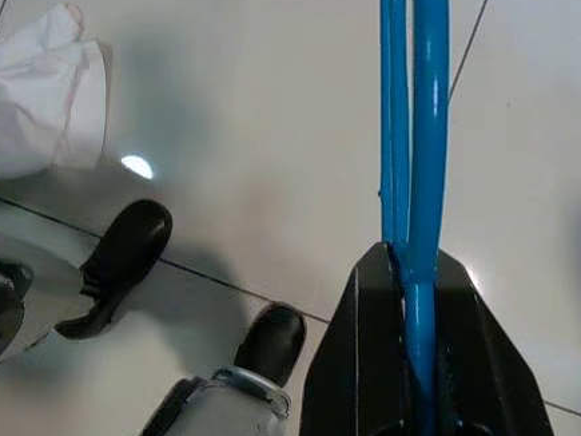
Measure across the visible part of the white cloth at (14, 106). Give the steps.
Physical size ≈ 17.2 cm
Opposite edges: (5, 38), (23, 173)
Apparent size = √((23 − 5)² + (173 − 38)²) = 136 px
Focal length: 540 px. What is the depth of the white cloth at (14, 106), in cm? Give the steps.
Distance from the camera = focal length × physical size ÷ apparent size = 540 × 17.2 ÷ 136 = 68.3 cm
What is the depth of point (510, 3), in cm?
73.4
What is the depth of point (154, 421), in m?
0.329
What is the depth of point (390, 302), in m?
0.081
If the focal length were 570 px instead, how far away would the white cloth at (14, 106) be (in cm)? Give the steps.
Distance from the camera = focal length × physical size ÷ apparent size = 570 × 17.2 ÷ 136 = 72.1 cm
